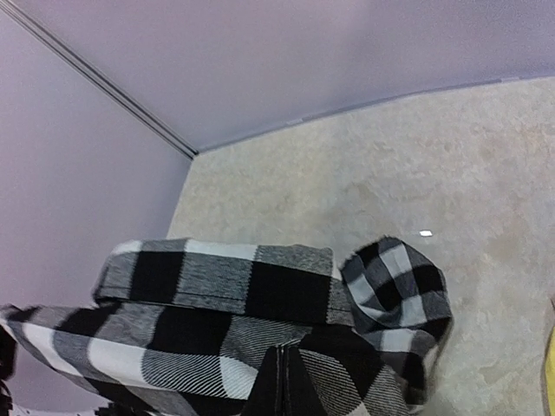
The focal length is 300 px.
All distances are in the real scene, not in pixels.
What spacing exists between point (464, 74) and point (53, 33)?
3.221 ft

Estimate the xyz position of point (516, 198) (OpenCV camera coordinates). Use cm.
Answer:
(36.2, -1.3, 35.0)

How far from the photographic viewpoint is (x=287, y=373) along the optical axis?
74 mm

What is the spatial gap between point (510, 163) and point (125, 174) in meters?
0.889

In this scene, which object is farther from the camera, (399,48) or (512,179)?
(399,48)

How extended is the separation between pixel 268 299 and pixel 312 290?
0.022 m

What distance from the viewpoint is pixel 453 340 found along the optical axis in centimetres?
32.4

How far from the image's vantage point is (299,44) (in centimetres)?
52.1

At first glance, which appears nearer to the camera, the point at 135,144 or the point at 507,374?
the point at 507,374

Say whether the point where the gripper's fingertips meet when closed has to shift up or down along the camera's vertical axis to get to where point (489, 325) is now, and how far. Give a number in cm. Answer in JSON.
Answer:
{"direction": "down", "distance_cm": 10.6}

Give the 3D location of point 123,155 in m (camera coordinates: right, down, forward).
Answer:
(-0.437, -0.144, 0.748)

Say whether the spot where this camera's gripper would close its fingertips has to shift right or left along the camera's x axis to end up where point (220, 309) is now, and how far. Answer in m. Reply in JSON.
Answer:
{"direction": "left", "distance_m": 0.029}

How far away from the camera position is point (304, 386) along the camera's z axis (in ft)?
0.219

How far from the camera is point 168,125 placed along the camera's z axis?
32.93 inches

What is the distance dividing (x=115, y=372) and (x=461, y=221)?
455 millimetres

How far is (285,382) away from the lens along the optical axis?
0.070 m

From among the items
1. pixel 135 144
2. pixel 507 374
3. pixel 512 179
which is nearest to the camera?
pixel 507 374

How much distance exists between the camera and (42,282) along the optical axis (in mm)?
518

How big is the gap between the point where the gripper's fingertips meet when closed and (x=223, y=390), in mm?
33

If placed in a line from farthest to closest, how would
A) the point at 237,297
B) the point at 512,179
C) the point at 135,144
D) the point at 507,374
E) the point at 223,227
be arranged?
the point at 135,144 → the point at 223,227 → the point at 512,179 → the point at 507,374 → the point at 237,297

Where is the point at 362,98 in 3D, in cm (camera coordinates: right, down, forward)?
(18.7, -24.1, 61.2)

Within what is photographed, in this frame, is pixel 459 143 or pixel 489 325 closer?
pixel 489 325

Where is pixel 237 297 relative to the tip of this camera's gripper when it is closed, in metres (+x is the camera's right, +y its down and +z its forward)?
(-0.021, -0.008, 0.045)

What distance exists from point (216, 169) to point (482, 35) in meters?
0.720

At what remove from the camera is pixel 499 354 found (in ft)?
0.908

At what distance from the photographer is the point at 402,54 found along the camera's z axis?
0.483 m

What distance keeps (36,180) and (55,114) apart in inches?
6.96
